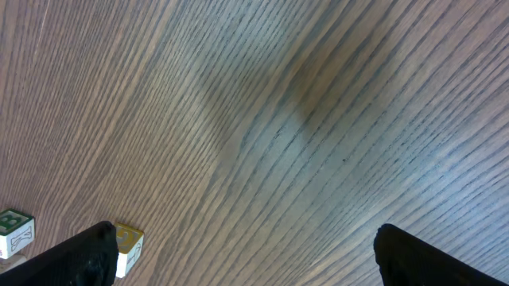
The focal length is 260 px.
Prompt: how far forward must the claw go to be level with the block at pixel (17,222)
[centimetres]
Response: 12.8 centimetres

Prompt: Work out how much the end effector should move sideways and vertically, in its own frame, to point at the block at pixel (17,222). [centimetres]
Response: 23.9 centimetres to the left / 11.0 centimetres down

